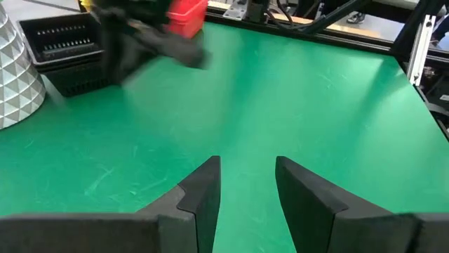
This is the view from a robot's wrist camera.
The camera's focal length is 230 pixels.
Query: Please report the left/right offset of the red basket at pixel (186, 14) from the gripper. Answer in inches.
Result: Approximately 3.4 inches to the left.
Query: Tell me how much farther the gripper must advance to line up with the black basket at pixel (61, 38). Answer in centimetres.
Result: About 32.6 centimetres along the axis.
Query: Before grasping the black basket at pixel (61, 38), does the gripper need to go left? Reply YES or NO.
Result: YES
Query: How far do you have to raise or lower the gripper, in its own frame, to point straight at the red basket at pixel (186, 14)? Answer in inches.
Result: Shift 4.4 inches up.
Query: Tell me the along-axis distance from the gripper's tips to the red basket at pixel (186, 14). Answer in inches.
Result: It's 14.5 inches.
